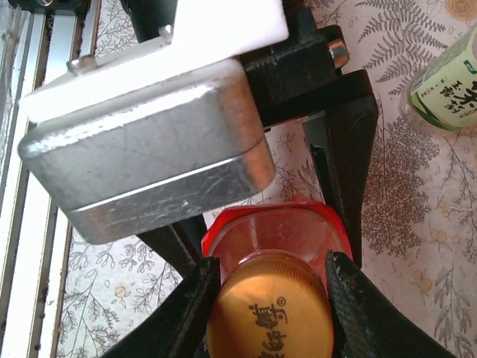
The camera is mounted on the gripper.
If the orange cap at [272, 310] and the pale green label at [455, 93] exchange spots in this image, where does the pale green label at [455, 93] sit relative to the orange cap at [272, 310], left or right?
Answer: left
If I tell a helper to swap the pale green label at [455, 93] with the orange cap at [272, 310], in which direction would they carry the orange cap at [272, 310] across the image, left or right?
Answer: right
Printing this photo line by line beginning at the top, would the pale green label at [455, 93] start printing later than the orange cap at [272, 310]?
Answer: no
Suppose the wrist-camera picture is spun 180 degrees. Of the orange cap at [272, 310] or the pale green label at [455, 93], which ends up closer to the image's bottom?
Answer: the pale green label
